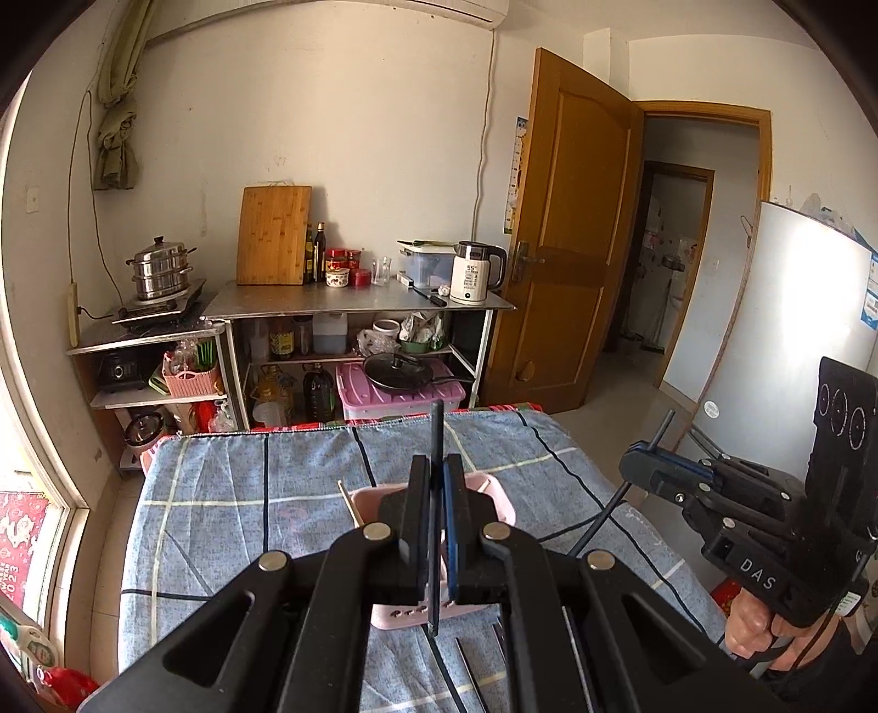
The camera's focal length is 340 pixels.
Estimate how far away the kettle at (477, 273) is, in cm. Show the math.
True size ≈ 23.4 cm
Endpoints: (475, 303), (481, 243)
Apparent size = sqrt((481 - 475)^2 + (303 - 243)^2) = 60 px
Distance = focal length * true size / apparent size = 340 * 23.4 / 60 = 132.6 cm
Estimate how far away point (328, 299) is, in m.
1.204
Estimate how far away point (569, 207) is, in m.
1.325
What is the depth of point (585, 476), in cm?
53.2
